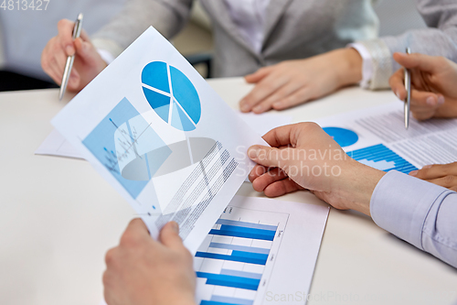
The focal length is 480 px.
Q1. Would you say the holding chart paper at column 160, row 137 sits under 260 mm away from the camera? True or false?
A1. False

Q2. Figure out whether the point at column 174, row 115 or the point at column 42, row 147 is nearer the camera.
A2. The point at column 174, row 115

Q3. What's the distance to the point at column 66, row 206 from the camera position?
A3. 694 mm

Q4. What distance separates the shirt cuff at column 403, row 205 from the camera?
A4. 611 mm

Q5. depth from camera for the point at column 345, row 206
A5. 657 mm

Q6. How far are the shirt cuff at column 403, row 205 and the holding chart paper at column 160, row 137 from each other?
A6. 323 mm

